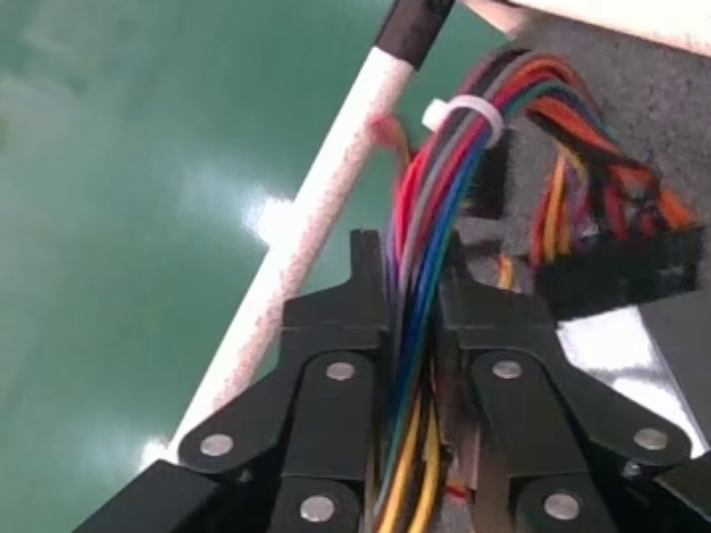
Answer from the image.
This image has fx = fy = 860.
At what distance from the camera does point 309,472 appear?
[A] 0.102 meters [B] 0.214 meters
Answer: A
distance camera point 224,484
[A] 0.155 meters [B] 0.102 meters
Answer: B
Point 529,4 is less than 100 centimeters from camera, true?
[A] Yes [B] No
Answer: A
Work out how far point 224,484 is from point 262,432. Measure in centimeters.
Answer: 1.0 centimeters.
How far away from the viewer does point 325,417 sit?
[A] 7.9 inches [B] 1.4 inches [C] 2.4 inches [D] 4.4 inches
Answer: D
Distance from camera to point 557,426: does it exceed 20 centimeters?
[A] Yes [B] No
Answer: B
